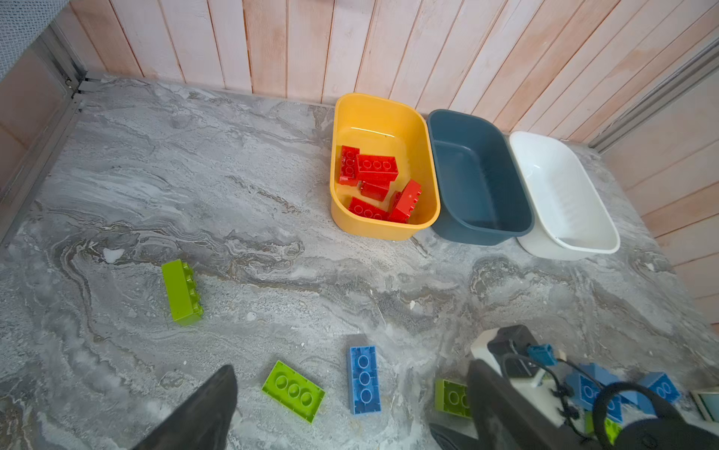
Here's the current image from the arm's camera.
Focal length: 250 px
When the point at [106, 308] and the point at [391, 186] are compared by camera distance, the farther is the point at [391, 186].
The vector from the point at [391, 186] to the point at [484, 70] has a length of 31.3 centimetres.
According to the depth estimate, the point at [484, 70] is 51.1 centimetres from the camera.
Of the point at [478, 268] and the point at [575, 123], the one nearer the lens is the point at [478, 268].
